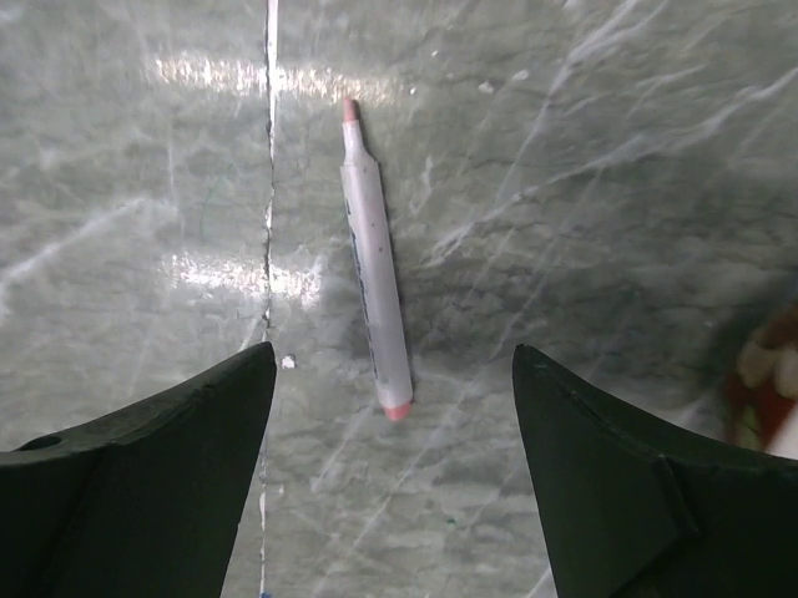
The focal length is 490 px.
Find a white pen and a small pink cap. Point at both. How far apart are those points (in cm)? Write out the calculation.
White pen: at (358, 171), depth ≈ 15.7 cm
Small pink cap: at (394, 414), depth ≈ 18.6 cm
Difference across the image ≈ 8.5 cm
Depth difference = 18.6 - 15.7 = 2.9 cm
Distance = √(difference across the image² + depth difference²) = √(8.5² + 2.9²) = 9.0 cm
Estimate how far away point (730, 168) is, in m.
0.153
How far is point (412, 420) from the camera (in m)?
0.192
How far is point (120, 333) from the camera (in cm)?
19.2
